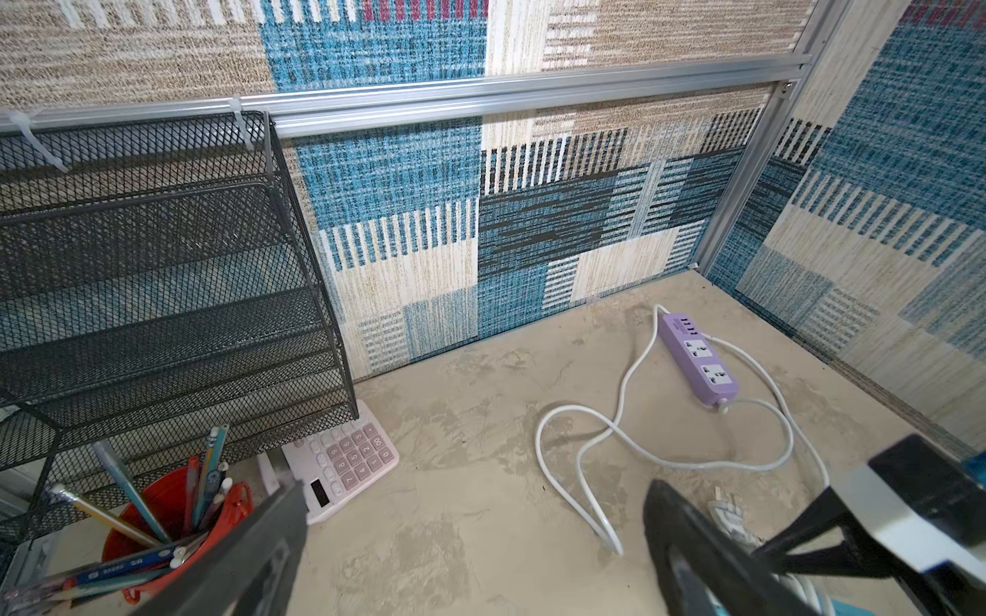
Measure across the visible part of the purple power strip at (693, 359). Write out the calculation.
Physical size ≈ 6.3 cm
Opposite edges: (681, 368), (711, 347)
Size in the image = √((711 - 681)² + (368 - 347)²) = 37 px
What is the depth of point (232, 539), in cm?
7.2
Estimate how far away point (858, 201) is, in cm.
55.1
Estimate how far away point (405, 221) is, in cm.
43.5
